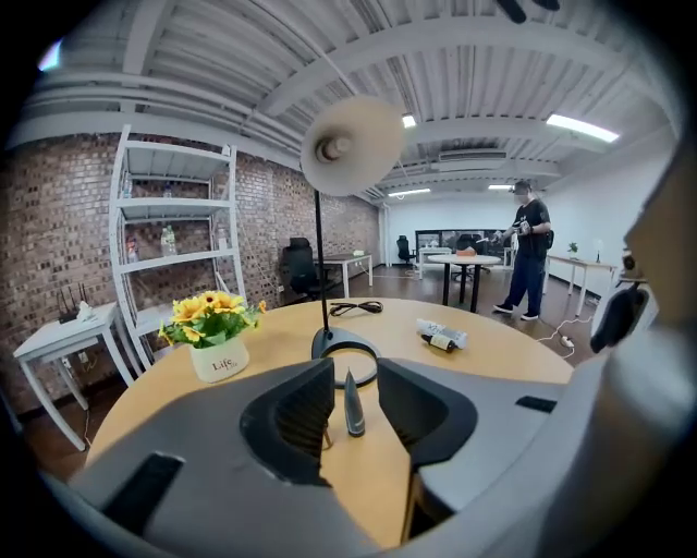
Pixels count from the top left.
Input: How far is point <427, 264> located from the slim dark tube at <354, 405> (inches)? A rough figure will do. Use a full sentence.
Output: The direct distance between point <427, 264> and the slim dark tube at <354, 405> works out to 227 inches.
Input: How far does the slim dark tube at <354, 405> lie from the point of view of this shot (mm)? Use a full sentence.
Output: The camera sees the slim dark tube at <354, 405> at a depth of 155 millimeters.
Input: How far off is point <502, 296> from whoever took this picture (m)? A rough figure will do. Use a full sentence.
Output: The range from the camera to point <502, 296> is 2.43 meters.
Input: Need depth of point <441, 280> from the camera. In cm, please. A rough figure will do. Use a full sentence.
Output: Point <441, 280> is at a depth of 388 centimeters.
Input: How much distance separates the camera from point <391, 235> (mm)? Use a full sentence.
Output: Point <391, 235> appears at a camera distance of 6084 millimeters.
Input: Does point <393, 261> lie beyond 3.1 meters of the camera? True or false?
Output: true
